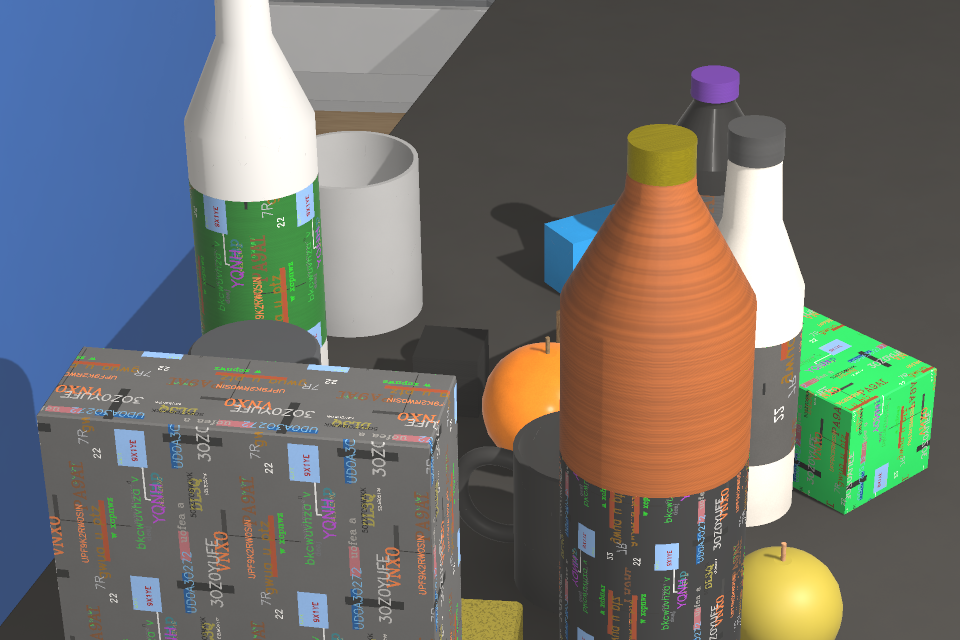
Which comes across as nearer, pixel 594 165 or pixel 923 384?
pixel 923 384

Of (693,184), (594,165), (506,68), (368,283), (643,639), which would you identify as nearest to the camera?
(693,184)

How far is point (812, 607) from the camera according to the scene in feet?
3.643

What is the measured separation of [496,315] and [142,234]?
2.555 feet

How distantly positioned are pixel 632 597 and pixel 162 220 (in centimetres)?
126.8

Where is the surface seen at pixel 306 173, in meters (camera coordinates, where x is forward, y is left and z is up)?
(1.298, 0.101, 0.085)

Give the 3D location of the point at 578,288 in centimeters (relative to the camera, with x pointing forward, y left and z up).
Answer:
(98.7, -4.3, 1.4)

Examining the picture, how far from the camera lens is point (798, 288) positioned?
1200 mm

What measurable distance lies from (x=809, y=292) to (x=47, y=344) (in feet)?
2.586

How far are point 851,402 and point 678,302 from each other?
1.003ft

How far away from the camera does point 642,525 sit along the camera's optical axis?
1008 mm

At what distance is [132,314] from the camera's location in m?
2.172

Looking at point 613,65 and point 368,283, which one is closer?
point 368,283

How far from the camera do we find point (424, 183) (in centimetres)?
165.5

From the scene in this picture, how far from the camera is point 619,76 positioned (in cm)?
182.9

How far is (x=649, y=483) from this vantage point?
0.997 m

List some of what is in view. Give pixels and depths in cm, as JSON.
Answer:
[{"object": "bottle", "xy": [655, 412], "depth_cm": 97.9}]

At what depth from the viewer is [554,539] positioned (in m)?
1.163
